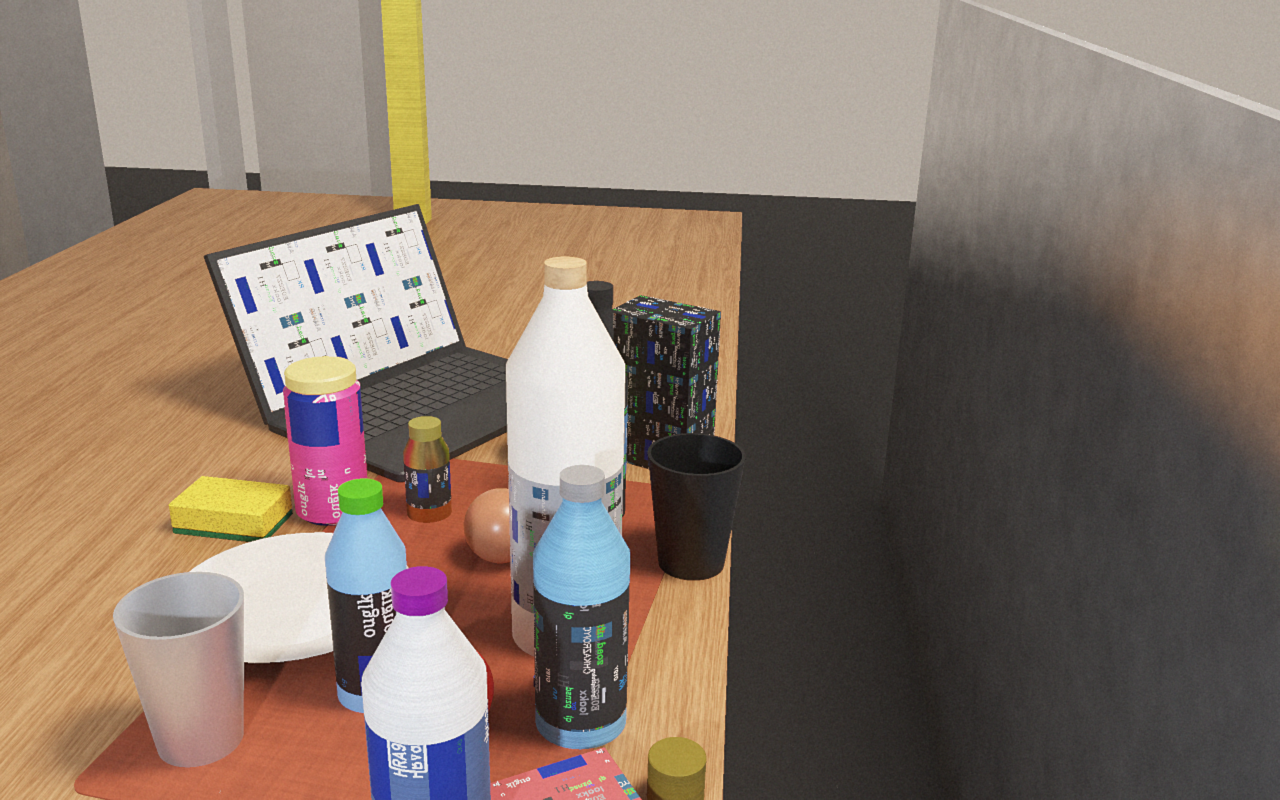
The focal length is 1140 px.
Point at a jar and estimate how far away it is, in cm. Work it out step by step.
Position in the image: (323, 434)
Edges: (288, 444), (363, 437)
Span in pixels = √((363 - 288)² + (444 - 437)²) = 75 px
Physical span ≈ 6.7 cm
Depth = focal length × physical span / span in pixels = 1140 × 6.7 / 75 = 101.8 cm
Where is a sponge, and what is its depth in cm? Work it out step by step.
Position in the image: (231, 509)
Edges: (170, 503), (290, 515)
Span in pixels = √((290 - 170)² + (515 - 503)²) = 121 px
Physical span ≈ 10.7 cm
Depth = focal length × physical span / span in pixels = 1140 × 10.7 / 121 = 100.8 cm
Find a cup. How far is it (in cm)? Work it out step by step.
Position in the image: (694, 501)
Edges: (672, 576), (700, 434)
Span in pixels = √((700 - 672)² + (576 - 434)²) = 145 px
Physical span ≈ 13.0 cm
Depth = focal length × physical span / span in pixels = 1140 × 13.0 / 145 = 102.2 cm
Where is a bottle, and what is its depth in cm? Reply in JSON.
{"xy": [360, 583], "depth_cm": 78.7}
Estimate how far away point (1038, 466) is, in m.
1.286
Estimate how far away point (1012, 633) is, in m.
1.357
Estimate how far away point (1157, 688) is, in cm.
90.9
